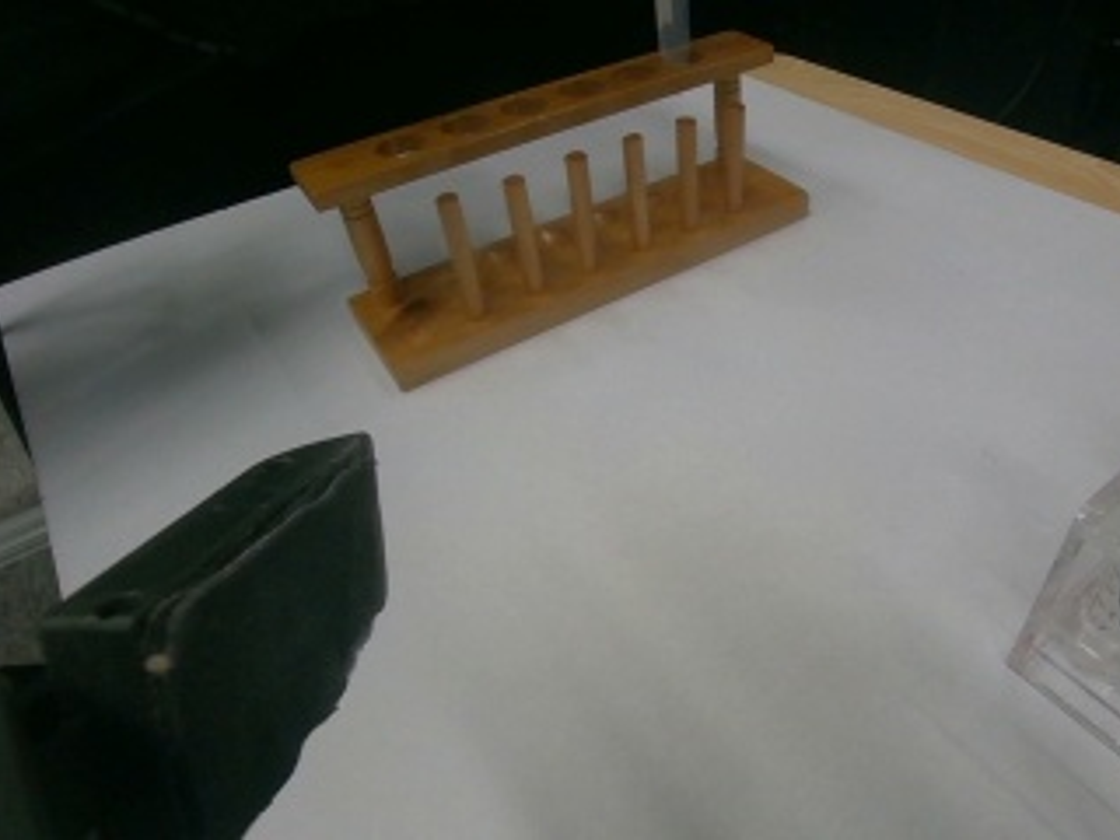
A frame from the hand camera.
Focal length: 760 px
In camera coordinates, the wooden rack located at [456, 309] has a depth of 35.6 cm.
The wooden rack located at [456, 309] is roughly 10.4 cm across.
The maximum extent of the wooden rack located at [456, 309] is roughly 19.7 cm.
